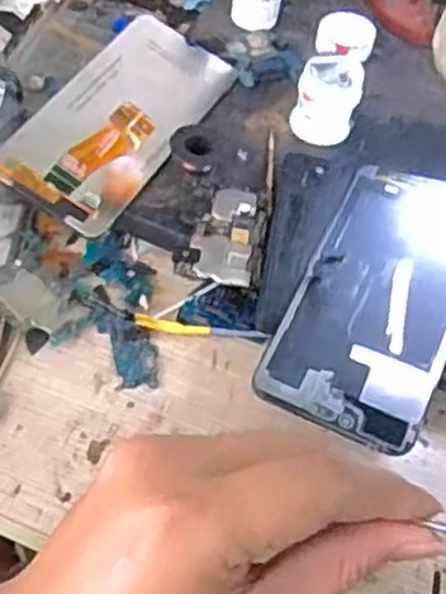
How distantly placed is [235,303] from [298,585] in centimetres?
19.3

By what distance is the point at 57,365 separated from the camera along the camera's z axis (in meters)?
0.40

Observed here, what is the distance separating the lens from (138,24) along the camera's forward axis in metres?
0.50

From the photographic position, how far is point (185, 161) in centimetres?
44.3

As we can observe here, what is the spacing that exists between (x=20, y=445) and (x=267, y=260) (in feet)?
0.48

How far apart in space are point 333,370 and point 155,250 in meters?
0.13

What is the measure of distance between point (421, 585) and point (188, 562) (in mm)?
171

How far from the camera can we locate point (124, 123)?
1.331 ft

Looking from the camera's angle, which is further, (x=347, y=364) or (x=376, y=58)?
(x=376, y=58)

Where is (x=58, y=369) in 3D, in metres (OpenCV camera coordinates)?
(-0.080, 0.035, 0.396)

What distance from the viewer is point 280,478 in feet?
0.78

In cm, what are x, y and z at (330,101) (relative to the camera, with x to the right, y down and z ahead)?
(5.8, -10.6, 46.1)

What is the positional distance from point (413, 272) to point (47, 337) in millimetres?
181

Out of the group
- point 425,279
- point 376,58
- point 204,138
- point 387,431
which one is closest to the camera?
point 387,431

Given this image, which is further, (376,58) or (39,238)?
(376,58)

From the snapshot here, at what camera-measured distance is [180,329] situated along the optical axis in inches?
16.35

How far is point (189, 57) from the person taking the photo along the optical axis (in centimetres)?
55.2

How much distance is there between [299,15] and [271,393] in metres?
0.29

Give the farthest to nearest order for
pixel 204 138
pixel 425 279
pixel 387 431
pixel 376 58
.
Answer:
1. pixel 376 58
2. pixel 204 138
3. pixel 425 279
4. pixel 387 431

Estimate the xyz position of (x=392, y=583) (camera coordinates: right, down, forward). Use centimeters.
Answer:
(7.3, 12.4, 35.3)

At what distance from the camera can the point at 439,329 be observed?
1.258 ft

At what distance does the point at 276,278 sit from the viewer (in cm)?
39.6

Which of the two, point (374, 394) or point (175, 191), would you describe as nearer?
point (374, 394)
